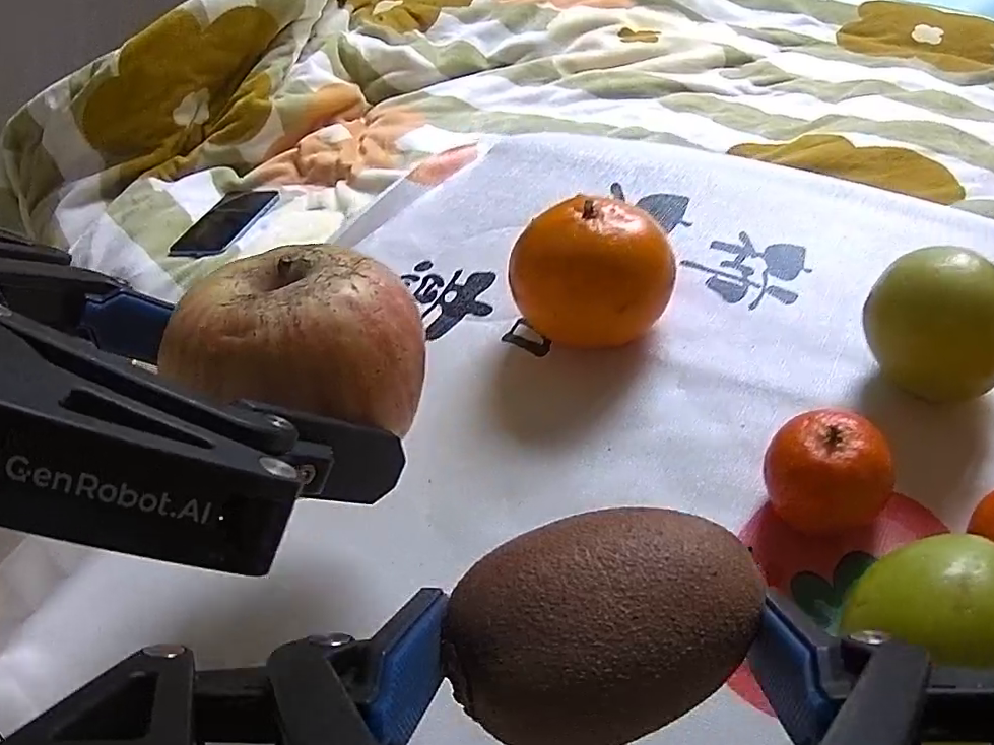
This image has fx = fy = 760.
Does the kiwi stretch wider than 4 inches? (yes/no)
no
Find the distance between the kiwi and the camera.
4.5 inches
Checking: how far is the apple at <309, 328> from my camera right now?
6.4 inches
